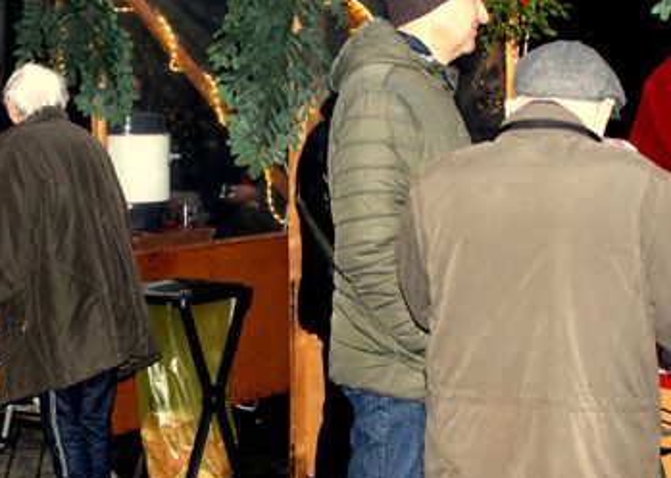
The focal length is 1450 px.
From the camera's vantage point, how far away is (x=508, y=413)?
2929 millimetres

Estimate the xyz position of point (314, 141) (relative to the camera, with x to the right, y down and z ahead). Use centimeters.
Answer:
(-6, -26, 390)

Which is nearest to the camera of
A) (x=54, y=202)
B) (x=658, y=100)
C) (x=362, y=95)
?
(x=362, y=95)

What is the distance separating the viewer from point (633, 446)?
2.91 m

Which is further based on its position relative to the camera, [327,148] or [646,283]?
[327,148]

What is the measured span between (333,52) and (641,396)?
12.1 feet

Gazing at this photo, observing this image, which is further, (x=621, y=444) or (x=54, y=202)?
(x=54, y=202)

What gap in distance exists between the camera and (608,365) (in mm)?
2875

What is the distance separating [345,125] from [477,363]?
2.68 ft

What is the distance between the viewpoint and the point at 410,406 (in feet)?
11.7

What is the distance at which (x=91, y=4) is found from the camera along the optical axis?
21.9 feet

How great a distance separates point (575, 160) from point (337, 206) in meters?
0.80

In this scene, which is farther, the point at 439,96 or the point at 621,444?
the point at 439,96

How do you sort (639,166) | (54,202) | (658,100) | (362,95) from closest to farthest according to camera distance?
(639,166)
(362,95)
(54,202)
(658,100)

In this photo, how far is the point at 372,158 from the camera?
3441 mm

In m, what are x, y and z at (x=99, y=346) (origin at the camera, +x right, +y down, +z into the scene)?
(-0.86, 0.39, 5.27)

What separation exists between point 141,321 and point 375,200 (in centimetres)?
223

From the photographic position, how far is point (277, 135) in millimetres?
5732

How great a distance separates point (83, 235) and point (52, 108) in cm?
49

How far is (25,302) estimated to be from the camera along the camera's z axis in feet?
17.2

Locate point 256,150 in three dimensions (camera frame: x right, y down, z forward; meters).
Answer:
(-0.32, -0.35, 5.79)

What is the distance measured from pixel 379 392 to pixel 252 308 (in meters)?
4.30

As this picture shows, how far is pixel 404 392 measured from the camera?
3.53 m
